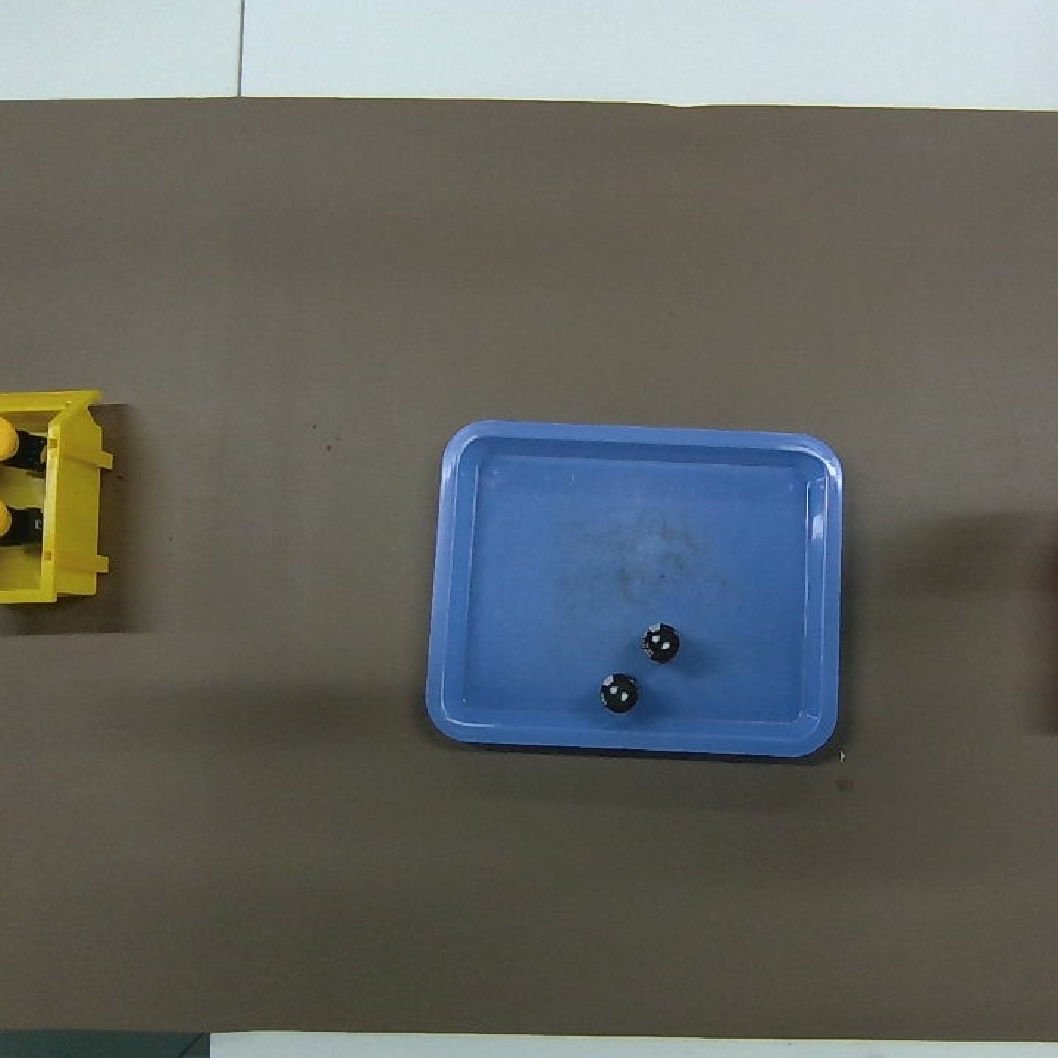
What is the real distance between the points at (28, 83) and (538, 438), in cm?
57.8
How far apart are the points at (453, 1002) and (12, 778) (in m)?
0.41
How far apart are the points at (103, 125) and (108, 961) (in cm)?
71.6
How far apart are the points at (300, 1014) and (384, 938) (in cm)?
8.8
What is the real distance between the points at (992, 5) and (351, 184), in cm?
60.0
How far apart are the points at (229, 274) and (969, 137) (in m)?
0.66
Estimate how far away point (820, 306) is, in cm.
88.3
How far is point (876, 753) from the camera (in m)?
0.84
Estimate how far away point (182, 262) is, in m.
0.88
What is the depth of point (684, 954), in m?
0.82
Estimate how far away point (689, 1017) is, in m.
0.81
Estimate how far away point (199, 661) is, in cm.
84.1
